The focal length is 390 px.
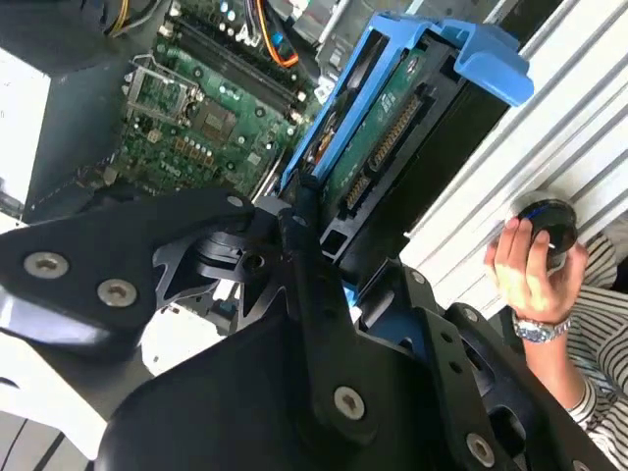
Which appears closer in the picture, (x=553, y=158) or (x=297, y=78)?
(x=297, y=78)

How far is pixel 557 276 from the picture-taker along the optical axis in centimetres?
46.2

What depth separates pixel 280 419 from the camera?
63 millimetres

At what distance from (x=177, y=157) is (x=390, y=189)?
0.401 meters

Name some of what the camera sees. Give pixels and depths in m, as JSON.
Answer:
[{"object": "person", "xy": [535, 285], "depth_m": 0.447}, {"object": "circuit board", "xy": [197, 118], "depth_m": 0.440}, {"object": "disk", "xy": [392, 129], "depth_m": 0.118}]

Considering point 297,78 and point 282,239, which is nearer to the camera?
point 282,239

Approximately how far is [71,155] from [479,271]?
0.504 meters

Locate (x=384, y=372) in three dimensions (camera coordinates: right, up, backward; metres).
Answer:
(0.015, -0.029, -0.081)

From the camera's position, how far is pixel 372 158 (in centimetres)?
12.1

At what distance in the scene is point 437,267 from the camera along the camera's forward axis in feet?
1.752

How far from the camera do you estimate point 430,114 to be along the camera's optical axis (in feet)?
0.369

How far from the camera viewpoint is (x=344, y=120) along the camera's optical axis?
156 millimetres

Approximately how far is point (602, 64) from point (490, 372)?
1.386 feet

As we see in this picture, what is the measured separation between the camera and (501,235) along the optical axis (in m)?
0.458

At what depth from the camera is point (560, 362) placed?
0.528m

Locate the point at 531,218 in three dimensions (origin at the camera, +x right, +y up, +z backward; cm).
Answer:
(24.6, 1.7, -43.4)

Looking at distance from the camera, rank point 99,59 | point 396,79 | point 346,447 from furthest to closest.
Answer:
1. point 99,59
2. point 396,79
3. point 346,447

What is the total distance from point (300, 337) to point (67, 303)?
39mm
